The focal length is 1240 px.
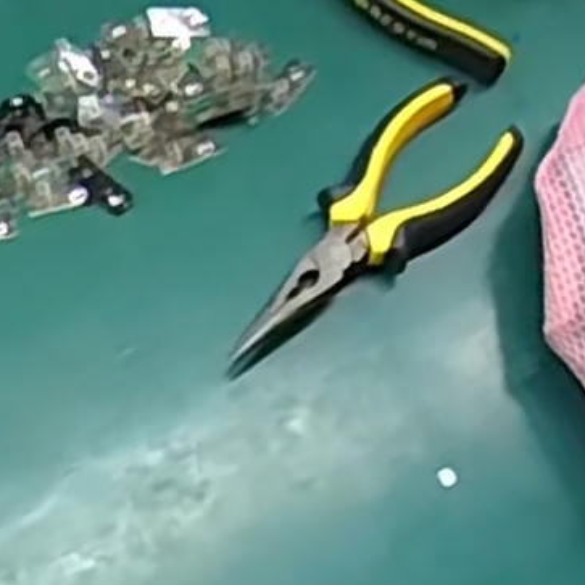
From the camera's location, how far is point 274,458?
0.486 m

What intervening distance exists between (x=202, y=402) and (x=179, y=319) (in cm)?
3.8

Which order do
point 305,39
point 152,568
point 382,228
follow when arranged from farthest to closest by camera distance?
1. point 305,39
2. point 382,228
3. point 152,568

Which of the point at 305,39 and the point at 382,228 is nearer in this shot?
the point at 382,228

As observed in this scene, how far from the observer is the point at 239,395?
49.9 cm

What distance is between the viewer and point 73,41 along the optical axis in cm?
54.4

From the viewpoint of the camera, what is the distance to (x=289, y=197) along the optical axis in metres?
0.534

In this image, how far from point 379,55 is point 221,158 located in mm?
84

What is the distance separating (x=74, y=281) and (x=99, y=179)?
0.045 metres

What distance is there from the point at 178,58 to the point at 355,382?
16.1cm

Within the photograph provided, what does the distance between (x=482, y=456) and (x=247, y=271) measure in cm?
12.4

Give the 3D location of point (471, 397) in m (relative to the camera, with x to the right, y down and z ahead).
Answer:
(0.072, 0.042, 0.503)

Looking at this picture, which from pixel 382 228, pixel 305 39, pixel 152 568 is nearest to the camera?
pixel 152 568

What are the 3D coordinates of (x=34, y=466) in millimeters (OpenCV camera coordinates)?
(-100, 68, 475)

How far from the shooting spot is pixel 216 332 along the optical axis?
511 mm

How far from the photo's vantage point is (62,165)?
0.522 metres

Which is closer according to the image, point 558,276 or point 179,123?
point 558,276

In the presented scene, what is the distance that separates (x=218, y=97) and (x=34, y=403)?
0.522ft

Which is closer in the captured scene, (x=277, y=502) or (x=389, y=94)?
(x=277, y=502)

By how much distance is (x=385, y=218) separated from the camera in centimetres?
51.0

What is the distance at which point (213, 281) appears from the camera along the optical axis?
0.519 meters

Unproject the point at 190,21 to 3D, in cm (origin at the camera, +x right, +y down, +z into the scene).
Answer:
(-4.5, -11.8, 55.2)

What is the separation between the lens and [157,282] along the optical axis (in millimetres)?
516
